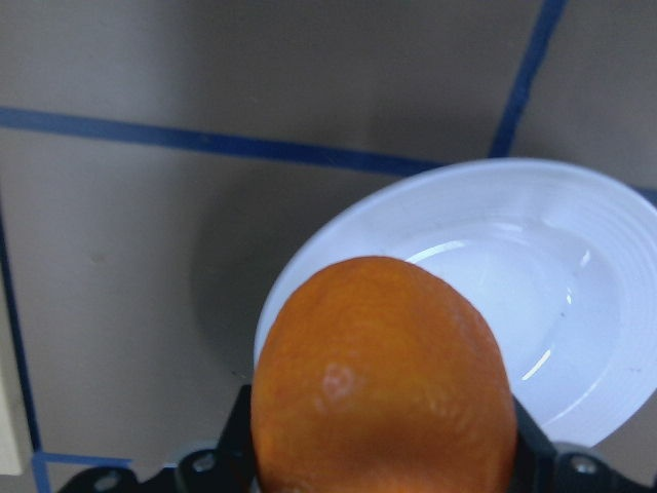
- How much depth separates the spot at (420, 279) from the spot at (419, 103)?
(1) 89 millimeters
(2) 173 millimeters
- 1
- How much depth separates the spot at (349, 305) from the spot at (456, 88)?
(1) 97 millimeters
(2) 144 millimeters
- 1
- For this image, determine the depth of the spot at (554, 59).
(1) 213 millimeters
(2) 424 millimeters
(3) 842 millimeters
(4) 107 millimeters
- 1
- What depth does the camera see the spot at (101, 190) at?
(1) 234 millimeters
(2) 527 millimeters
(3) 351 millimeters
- 1
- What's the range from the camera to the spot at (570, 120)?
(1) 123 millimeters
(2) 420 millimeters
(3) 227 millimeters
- 3
